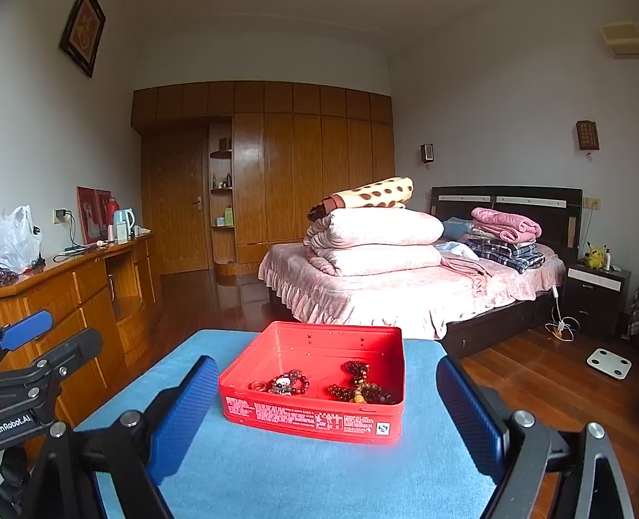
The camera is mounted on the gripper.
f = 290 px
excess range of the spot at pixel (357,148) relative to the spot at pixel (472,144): 1.18 m
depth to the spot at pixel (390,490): 0.23 m
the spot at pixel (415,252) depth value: 1.47 m
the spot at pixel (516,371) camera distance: 1.17 m
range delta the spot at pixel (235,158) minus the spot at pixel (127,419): 3.31 m
